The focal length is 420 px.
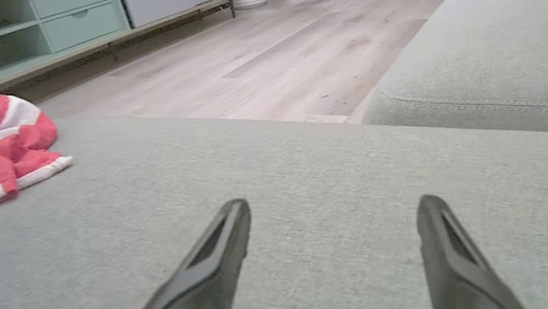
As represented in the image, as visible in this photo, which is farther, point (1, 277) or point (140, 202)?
point (140, 202)

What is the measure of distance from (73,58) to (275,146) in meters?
2.10

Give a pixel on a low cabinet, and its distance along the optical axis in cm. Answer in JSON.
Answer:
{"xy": [41, 21], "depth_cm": 200.4}

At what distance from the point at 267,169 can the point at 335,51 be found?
170.5 cm

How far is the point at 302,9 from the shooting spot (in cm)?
297.7

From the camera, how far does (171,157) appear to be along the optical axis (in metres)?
0.36

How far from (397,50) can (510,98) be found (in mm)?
1394

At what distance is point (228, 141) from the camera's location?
14.87 inches

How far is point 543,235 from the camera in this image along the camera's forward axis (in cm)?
18.6

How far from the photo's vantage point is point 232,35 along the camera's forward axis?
2.59 meters

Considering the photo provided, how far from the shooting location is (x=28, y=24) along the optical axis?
1.97 meters

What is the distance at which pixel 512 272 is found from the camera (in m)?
0.17

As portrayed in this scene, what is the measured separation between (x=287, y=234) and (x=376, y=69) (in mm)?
1478

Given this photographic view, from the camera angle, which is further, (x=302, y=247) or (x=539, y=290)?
(x=302, y=247)

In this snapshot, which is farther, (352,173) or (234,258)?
(352,173)

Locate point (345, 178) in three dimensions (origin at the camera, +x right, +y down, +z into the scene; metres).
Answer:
(0.048, 0.016, 0.272)

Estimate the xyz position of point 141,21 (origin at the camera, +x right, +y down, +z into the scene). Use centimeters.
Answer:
(-71.6, -72.5, 241.4)

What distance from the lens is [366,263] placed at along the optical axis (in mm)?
195
